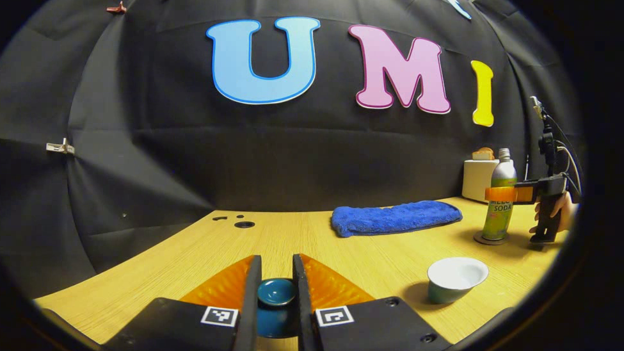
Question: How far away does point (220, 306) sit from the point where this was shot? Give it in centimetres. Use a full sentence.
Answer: From the viewpoint of this photo, point (220, 306) is 6.9 cm away.

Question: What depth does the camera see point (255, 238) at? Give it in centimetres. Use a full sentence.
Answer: From where the picture was taken, point (255, 238) is about 42.1 cm away.

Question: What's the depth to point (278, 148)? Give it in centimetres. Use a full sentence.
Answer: In this image, the depth of point (278, 148) is roughly 55.7 cm.

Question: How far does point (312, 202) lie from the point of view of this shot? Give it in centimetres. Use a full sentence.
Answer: Along the camera's viewing axis, point (312, 202) is 62.6 cm out.

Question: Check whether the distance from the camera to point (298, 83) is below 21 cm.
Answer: nope

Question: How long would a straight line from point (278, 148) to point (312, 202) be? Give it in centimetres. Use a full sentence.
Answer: Point (278, 148) and point (312, 202) sit about 21.4 cm from each other.

